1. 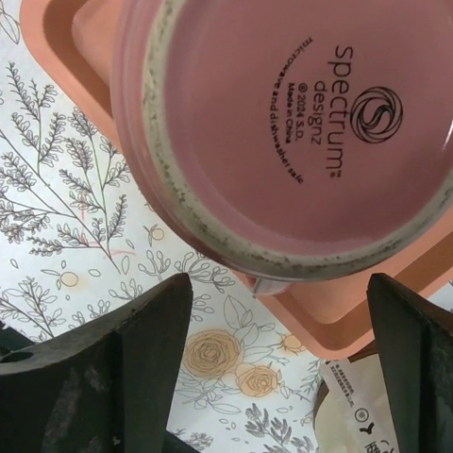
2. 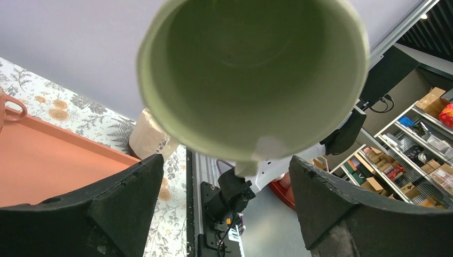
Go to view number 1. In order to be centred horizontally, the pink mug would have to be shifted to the left.
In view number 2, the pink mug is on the left.
